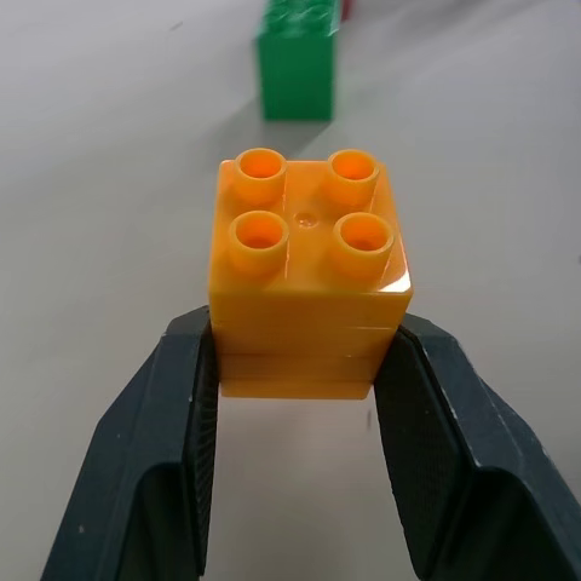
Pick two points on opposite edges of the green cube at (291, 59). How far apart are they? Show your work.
Real size ≈ 3.3 cm
Opposite edges: (256, 59), (334, 61)
Size in pixels = √((334 − 256)² + (61 − 59)²) = 78 px
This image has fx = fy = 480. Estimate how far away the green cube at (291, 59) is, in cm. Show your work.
Depth = focal length × real size / size in pixels = 480 × 3.3 / 78 = 20.3 cm
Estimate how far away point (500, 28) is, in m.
0.237
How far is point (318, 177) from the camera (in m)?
0.093
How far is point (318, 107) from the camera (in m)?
0.209
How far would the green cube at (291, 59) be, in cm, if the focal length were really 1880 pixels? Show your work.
Depth = focal length × real size / size in pixels = 1880 × 3.3 / 78 = 79.5 cm
